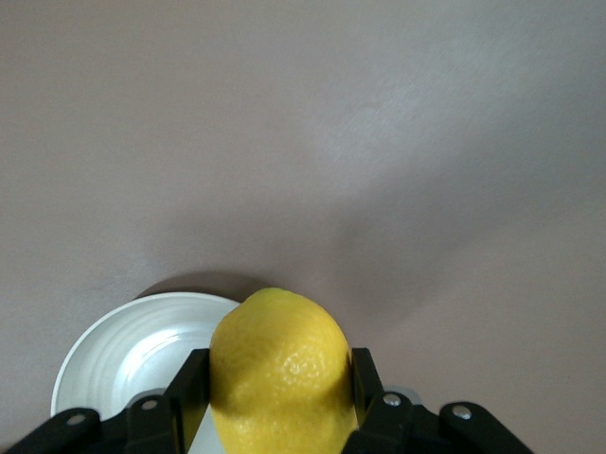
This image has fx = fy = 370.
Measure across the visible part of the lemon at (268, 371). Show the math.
True span ~ 5.4 cm
Opposite edges: (210, 371), (348, 371)
Span in the image = 348 - 210 = 138 px
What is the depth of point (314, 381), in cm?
13.2
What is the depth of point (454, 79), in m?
0.245
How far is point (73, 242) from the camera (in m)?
0.265
